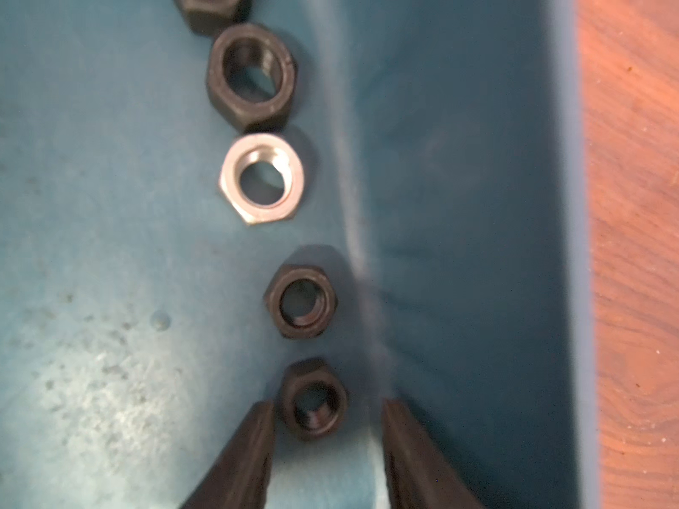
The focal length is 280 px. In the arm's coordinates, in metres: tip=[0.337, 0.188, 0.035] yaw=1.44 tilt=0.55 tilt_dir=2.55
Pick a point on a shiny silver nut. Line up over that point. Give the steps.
Shiny silver nut: pixel (253, 149)
Where the gripper would land: (332, 422)
Offset right in the picture ≈ -0.027 m
Offset up in the picture ≈ 0.082 m
Picture right, in the arm's axes = (cos(yaw), sin(yaw)) = (cos(1.44), sin(1.44)) = (0.130, 0.991)
Picture up, in the arm's axes = (-sin(yaw), cos(yaw)) = (-0.991, 0.130)
Move = offset right × picture right + offset up × picture up = -0.027 × (0.130, 0.991) + 0.082 × (-0.991, 0.130) = (-0.085, -0.016) m
Target = tip + move = (0.337, 0.188) + (-0.085, -0.016) = (0.252, 0.172) m
Distance to move = √((-0.085)² + (-0.016)²) = 0.086 m
Lined up already (within 0.02 m)? 0.086 ≥ 0.02, so no
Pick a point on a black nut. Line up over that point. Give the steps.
Black nut: pixel (245, 46)
Where the gripper would land: (332, 422)
Offset right in the picture ≈ -0.030 m
Offset up in the picture ≈ 0.111 m
Picture right, in the arm's axes = (cos(yaw), sin(yaw)) = (cos(1.44), sin(1.44)) = (0.130, 0.991)
Picture up, in the arm's axes = (-sin(yaw), cos(yaw)) = (-0.991, 0.130)
Move = offset right × picture right + offset up × picture up = -0.030 × (0.130, 0.991) + 0.111 × (-0.991, 0.130) = (-0.114, -0.015) m
Target = tip + move = (0.337, 0.188) + (-0.114, -0.015) = (0.223, 0.173) m
Distance to move = √((-0.114)² + (-0.015)²) = 0.115 m
Lined up already (within 0.02 m)? 0.115 ≥ 0.02, so no
